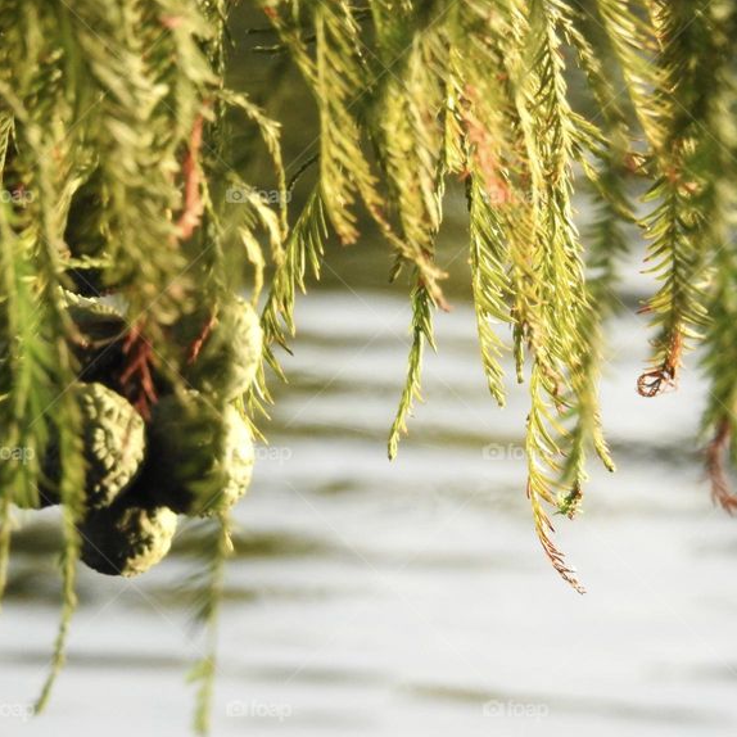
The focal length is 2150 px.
How far does the cluster of green cones @ [153, 447] lie from the point of view of this shot? Reply in plain English. Answer: Close to 0.362 meters.
How much further from the camera does the green cone @ [98, 450] appear to be than the spot at pixel [598, 317]? Reply in plain English. Answer: 0.060 meters.
From the camera's point of view, is the spot at pixel [402, 138] more than 0.39 meters away? Return a boolean. Answer: false
Measure how far the green cone @ [98, 450] and the cluster of green cones @ [153, 447] are from each other. Reply in plain English. Answer: About 0.014 meters.
What's the z-distance of the spot at pixel [200, 369] from the camera? Reply in plain English. Answer: 0.355 meters.
What's the spatial distance between the spot at pixel [23, 357] and the spot at pixel [598, 317]? Reply in plain English. Answer: It comes to 0.078 meters.
the depth at the spot at pixel [23, 357]? Reply in plain English. Answer: Approximately 0.290 meters.
How far off is the spot at pixel [200, 369] from the spot at pixel [402, 138]? Reply in plain English. Answer: Around 0.066 meters.
